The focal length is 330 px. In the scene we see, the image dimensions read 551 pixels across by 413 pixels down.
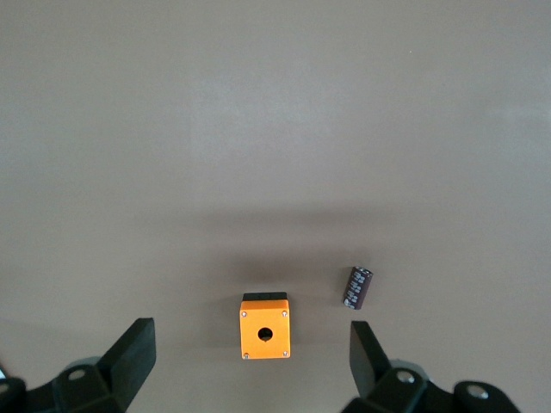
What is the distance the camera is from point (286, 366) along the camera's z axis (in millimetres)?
560

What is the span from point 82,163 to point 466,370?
71.6cm

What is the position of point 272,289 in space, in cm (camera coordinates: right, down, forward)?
(-0.8, 13.2, 53.9)

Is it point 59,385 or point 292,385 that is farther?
point 292,385

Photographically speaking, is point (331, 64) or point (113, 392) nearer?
point (113, 392)

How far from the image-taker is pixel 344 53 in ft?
1.590

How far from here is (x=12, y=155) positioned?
0.497m

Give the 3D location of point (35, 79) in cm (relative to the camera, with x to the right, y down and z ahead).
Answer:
(-35.3, -18.7, 48.1)

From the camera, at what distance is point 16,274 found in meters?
0.525

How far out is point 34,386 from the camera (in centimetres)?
55.6

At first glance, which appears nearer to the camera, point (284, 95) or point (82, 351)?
point (284, 95)

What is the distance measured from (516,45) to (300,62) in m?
0.321

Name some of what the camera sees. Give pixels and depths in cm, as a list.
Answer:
- orange cube [266,329]: 50.1 cm

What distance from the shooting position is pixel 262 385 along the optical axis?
1.854ft

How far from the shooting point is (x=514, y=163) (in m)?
0.515

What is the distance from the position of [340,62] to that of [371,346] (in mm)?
453

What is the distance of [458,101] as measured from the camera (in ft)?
1.637

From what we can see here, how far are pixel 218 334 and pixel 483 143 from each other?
519 mm
